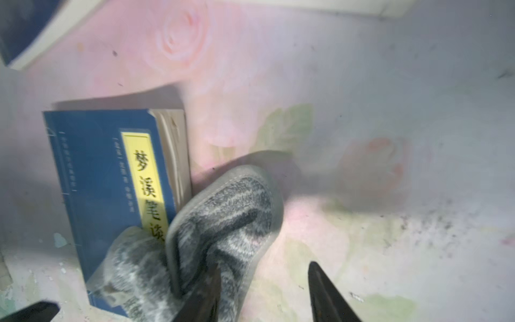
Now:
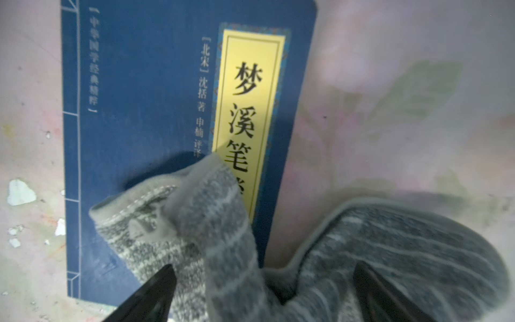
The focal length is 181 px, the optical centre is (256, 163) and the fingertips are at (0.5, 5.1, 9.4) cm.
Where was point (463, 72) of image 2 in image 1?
[316, 112]
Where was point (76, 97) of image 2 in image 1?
[65, 183]
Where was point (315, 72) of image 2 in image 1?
[197, 137]
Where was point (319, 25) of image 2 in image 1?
[187, 104]
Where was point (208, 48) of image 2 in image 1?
[117, 144]
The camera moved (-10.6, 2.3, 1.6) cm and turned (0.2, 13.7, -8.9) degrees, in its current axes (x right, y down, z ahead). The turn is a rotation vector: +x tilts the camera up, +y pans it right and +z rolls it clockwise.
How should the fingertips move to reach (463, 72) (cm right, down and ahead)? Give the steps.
In image 1: (316, 112)
Lens distortion: small
Corrected for the turn = (316, 112) rotated by (-0.2, -13.7, 8.9) degrees = (277, 121)
Shift in x = 277 - 463 = -186 px
Pixels from centre = 277 - 256 = 21 px
Depth = (focal length * move right - pixels from centre * move ahead) / shift = (181 * (-10.6) - 21 * 1.6) / (-186) = (-1918.6 - 33.6) / (-186) = -1952.2 / (-186) = 10.5 cm
Right of the camera ~ 12.1 cm
Down from the camera ~ -4.9 cm
Offset = (right, down, depth) - fingertips = (12.1, -4.9, 10.5) - (0.5, 5.1, 9.4) = (11.6, -10.0, 1.1) cm
If I closed now, would that point be between the fingertips? no
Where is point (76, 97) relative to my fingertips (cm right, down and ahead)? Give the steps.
In image 1: (65, 183)
Lens distortion: small
Corrected for the turn = (65, 183) rotated by (-0.2, -13.7, 8.9) degrees = (-62, 146)
Shift in x = -62 - 76 = -138 px
Pixels from centre = -62 - 256 = -318 px
Depth = (focal length * move right - pixels from centre * move ahead) / shift = (181 * (-10.6) - (-318) * 1.6) / (-138) = (-1918.6 - (-508.8)) / (-138) = -1409.8 / (-138) = 10.2 cm
Right of the camera ~ -10.2 cm
Down from the camera ~ -3.5 cm
Offset = (right, down, depth) - fingertips = (-10.2, -3.5, 10.2) - (0.5, 5.1, 9.4) = (-10.7, -8.6, 0.8) cm
If I closed now, would that point be between the fingertips? no
